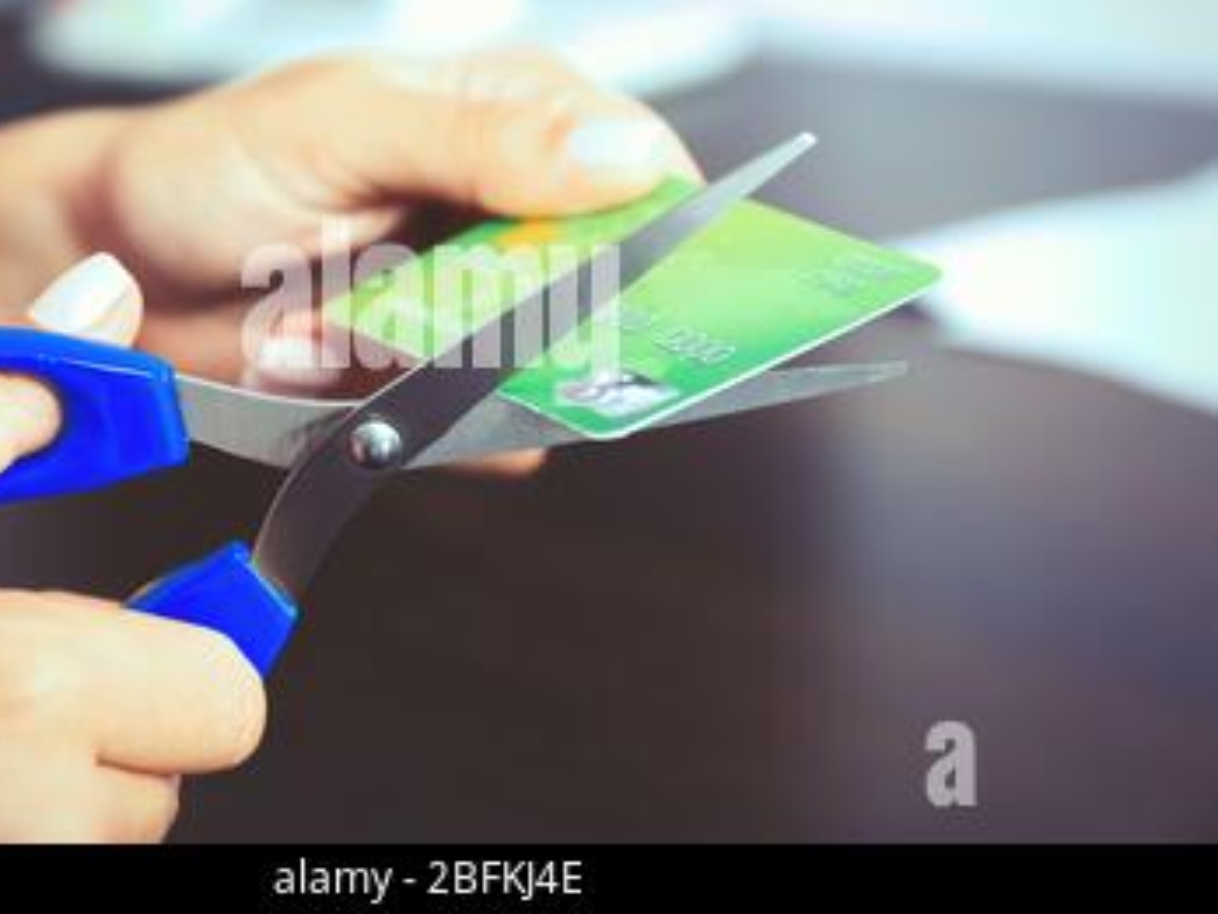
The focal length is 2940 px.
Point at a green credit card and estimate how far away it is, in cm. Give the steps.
Pixel: (656, 320)
Edges: (334, 320), (936, 278)
Size in pixels = √((936 − 334)² + (320 − 278)²) = 603 px
Physical size ≈ 8.3 cm
Distance = focal length × physical size / size in pixels = 2940 × 8.3 / 603 = 40.5 cm
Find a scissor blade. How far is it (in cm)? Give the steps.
Pixel: (474, 379)
Edges: (257, 548), (803, 134)
Size in pixels = √((803 − 257)² + (548 − 134)²) = 685 px
Physical size ≈ 9.4 cm
Distance = focal length × physical size / size in pixels = 2940 × 9.4 / 685 = 40.3 cm
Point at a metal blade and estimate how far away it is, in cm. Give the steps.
Pixel: (481, 425)
Edges: (194, 432), (901, 369)
Size in pixels = √((901 − 194)² + (432 − 369)²) = 710 px
Physical size ≈ 9.9 cm
Distance = focal length × physical size / size in pixels = 2940 × 9.9 / 710 = 41.0 cm
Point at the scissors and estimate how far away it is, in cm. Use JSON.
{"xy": [299, 428], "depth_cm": 41.2}
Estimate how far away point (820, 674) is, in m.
0.468
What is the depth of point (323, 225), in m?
0.507
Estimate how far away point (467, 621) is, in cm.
48.6
